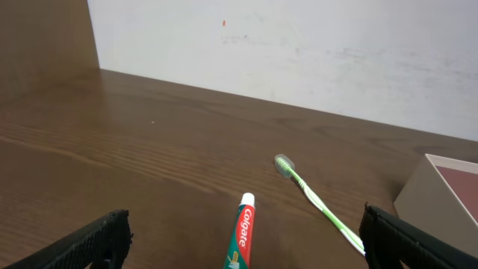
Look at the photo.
The left/right displacement of the green toothbrush located at (317, 202) relative to the tool tip is 10 centimetres to the right.
To aim the arm at the red toothpaste tube located at (240, 235), jog it 0 centimetres to the right and 14 centimetres down.
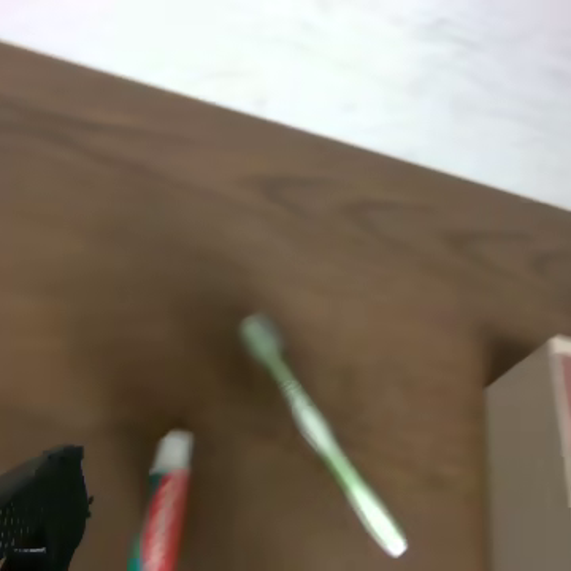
The left/right displacement of the red-and-green toothpaste tube located at (167, 500) relative to the tool tip is 9 centimetres to the left.
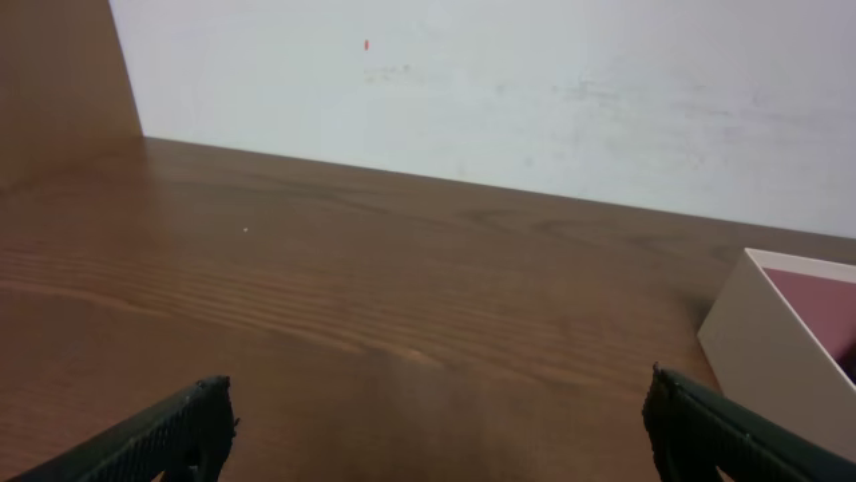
The left/right displacement of the container located at (763, 335) relative to the tool tip is 22 centimetres to the right.
